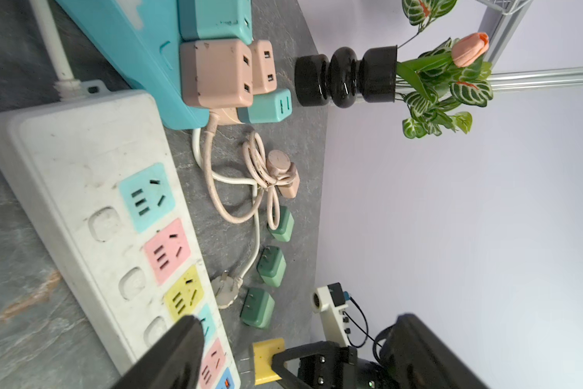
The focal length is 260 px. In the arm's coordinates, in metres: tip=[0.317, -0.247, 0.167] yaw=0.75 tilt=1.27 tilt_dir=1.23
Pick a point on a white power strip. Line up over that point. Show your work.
White power strip: pixel (83, 157)
Where the gripper would land: (43, 278)
Error right in the image ~ 0.001 m
Error up in the image ~ 0.062 m
Image right, in the arm's axes = (cos(yaw), sin(yaw)) = (cos(0.75), sin(0.75)) = (0.732, 0.682)
Image up, in the arm's axes = (-sin(yaw), cos(yaw)) = (-0.682, 0.732)
Move = error right * image right + error up * image up = 0.001 * (0.732, 0.682) + 0.062 * (-0.682, 0.732) = (-0.042, 0.046) m
Target = tip + move = (0.317, -0.247) + (-0.042, 0.046) = (0.275, -0.201) m
Distance to move = sqrt((-0.042)**2 + 0.046**2) = 0.062 m
Lined up to begin with (within 0.02 m)? 0.062 >= 0.02, so no
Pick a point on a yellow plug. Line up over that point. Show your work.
Yellow plug: pixel (266, 349)
Where the gripper would land: (43, 278)
Error right in the image ~ 0.190 m
Error up in the image ~ -0.139 m
Image right, in the arm's axes = (cos(yaw), sin(yaw)) = (cos(0.75), sin(0.75)) = (0.732, 0.682)
Image up, in the arm's axes = (-sin(yaw), cos(yaw)) = (-0.682, 0.732)
Move = error right * image right + error up * image up = 0.190 * (0.732, 0.682) + (-0.139) * (-0.682, 0.732) = (0.234, 0.028) m
Target = tip + move = (0.317, -0.247) + (0.234, 0.028) = (0.551, -0.219) m
Distance to move = sqrt(0.234**2 + 0.028**2) = 0.236 m
Lined up to begin with (within 0.02 m)? 0.236 >= 0.02, so no
